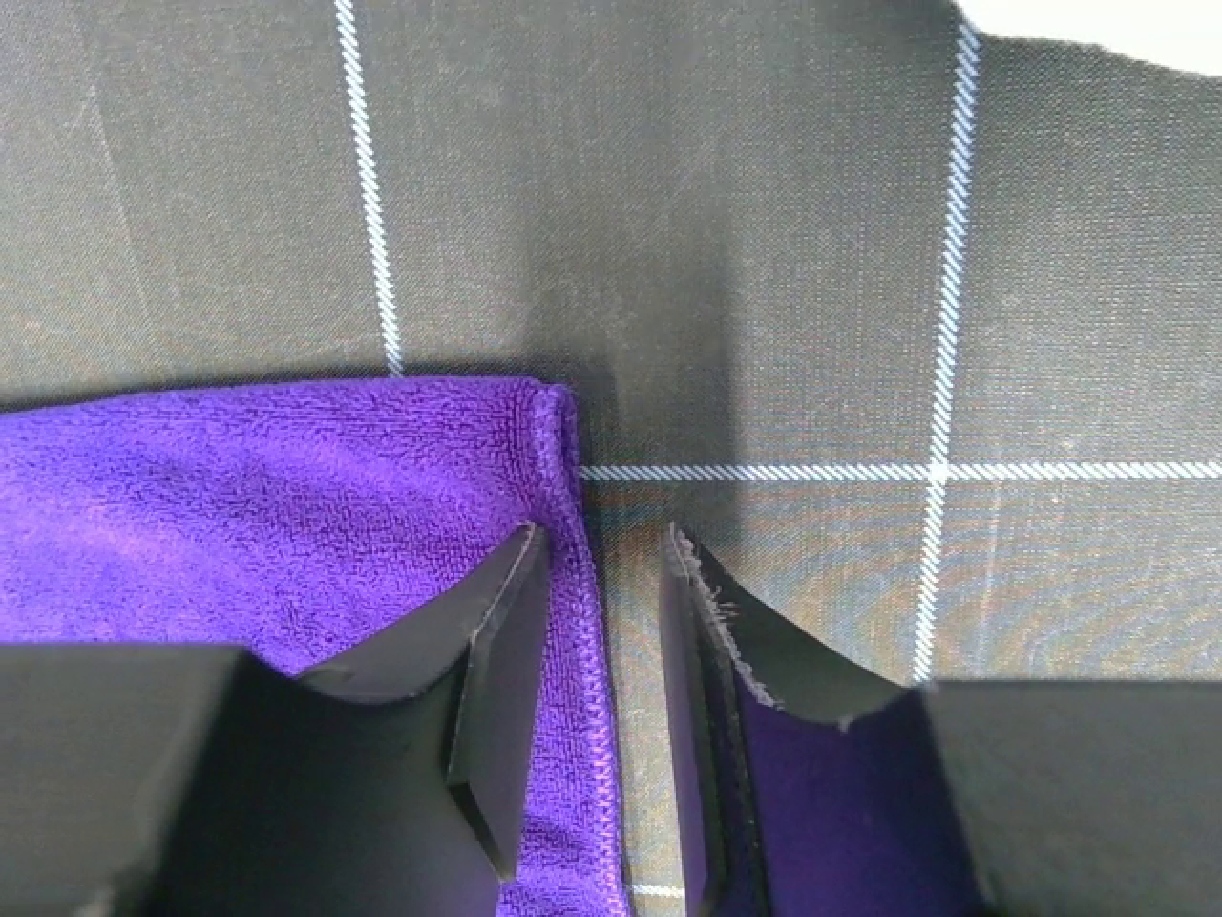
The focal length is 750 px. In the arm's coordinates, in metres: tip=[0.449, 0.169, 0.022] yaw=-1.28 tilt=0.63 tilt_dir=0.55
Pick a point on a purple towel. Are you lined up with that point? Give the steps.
Purple towel: pixel (277, 520)
Where the gripper would land, going straight down: (604, 539)
Offset right in the picture ≈ -0.070 m
Offset up in the picture ≈ 0.001 m
Picture right, in the arm's axes = (cos(yaw), sin(yaw)) = (cos(-1.28), sin(-1.28)) = (0.287, -0.958)
Picture up, in the arm's axes = (-sin(yaw), cos(yaw)) = (0.958, 0.287)
Move = offset right * picture right + offset up * picture up = -0.070 * (0.287, -0.958) + 0.001 * (0.958, 0.287) = (-0.019, 0.067) m
New position = tip + move = (0.449, 0.169) + (-0.019, 0.067) = (0.430, 0.236) m
Distance to move = sqrt((-0.019)^2 + 0.067^2) = 0.070 m
Lined up (within 0.02 m)? 0.070 >= 0.02, so no
